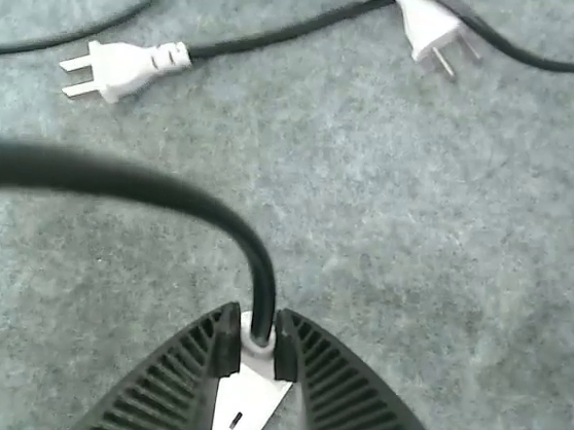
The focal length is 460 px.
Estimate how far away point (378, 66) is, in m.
0.20
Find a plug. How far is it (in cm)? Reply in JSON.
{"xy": [123, 67], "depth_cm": 19.1}
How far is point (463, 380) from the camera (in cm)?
17.3
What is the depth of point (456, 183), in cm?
18.5
